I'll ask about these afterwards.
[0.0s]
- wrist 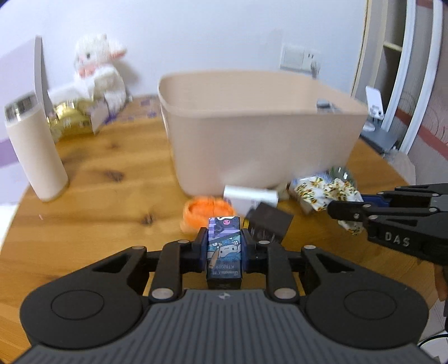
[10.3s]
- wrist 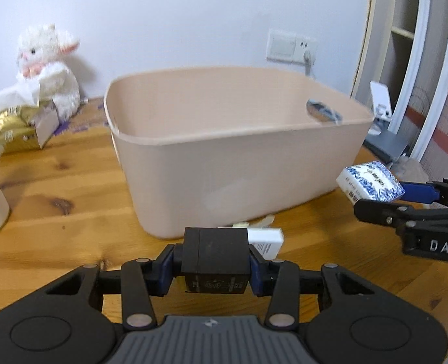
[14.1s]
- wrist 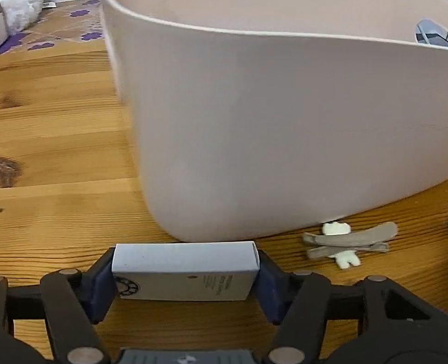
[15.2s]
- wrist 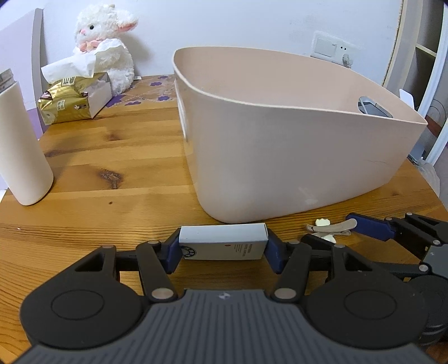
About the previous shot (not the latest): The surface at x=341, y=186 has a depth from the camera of 0.156 metres.
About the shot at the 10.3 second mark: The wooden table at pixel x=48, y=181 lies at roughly 0.277 metres from the camera.
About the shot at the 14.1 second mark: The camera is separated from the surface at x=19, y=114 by 0.238 metres.
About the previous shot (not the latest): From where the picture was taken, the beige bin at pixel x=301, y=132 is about 0.116 metres away.
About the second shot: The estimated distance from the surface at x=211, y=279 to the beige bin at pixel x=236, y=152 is 0.091 metres.
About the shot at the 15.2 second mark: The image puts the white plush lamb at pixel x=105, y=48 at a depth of 0.301 metres.
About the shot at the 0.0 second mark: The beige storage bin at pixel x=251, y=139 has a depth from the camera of 0.200 metres.
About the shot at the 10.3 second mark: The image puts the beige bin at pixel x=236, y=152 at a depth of 0.173 metres.
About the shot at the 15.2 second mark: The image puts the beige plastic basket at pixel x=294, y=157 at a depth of 0.119 metres.
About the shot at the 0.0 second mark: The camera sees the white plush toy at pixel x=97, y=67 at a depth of 0.388 metres.
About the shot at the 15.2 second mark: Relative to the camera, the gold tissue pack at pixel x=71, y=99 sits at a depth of 0.275 metres.
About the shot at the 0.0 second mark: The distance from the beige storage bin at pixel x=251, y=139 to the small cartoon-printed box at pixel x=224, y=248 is 0.116 metres.
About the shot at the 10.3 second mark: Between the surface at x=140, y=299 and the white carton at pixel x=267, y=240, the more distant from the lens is the white carton at pixel x=267, y=240.
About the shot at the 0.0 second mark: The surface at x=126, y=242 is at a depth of 0.201 metres.
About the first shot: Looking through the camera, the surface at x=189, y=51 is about 0.528 metres away.
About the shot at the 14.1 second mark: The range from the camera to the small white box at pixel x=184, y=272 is 0.125 metres.
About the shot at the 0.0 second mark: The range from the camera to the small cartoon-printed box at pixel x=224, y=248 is 0.122 metres.
